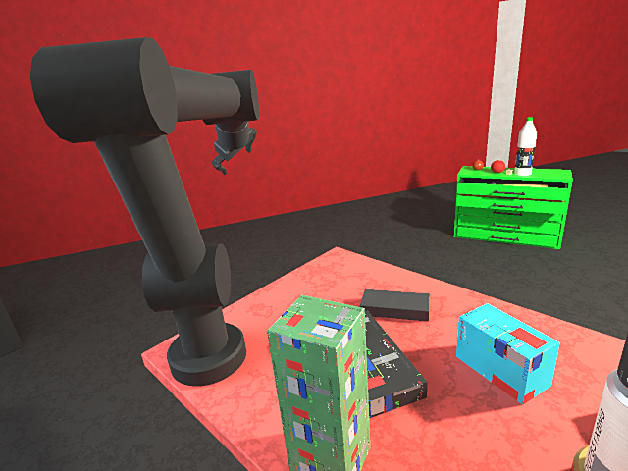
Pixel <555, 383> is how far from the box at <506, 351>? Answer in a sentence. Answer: distance from the box at <506, 351> to pixel <555, 383> is roughly 10.4cm
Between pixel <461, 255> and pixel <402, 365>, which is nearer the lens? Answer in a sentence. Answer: Of pixel <402, 365> and pixel <461, 255>, the camera is closer to pixel <402, 365>.
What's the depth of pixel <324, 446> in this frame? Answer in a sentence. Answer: Looking through the camera, pixel <324, 446> is about 42.9cm away.
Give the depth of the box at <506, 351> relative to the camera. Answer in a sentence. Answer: The photo places the box at <506, 351> at a depth of 53.9cm.
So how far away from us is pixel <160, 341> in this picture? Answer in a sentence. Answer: The photo places pixel <160, 341> at a depth of 185.0cm.
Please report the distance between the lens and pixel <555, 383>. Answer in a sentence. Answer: The z-distance from the camera to pixel <555, 383> is 57.0cm.
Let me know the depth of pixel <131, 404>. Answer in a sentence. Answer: Along the camera's viewing axis, pixel <131, 404> is 151.3cm out.
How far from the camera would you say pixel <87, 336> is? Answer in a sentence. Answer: The distance from the camera to pixel <87, 336> is 194.1cm.
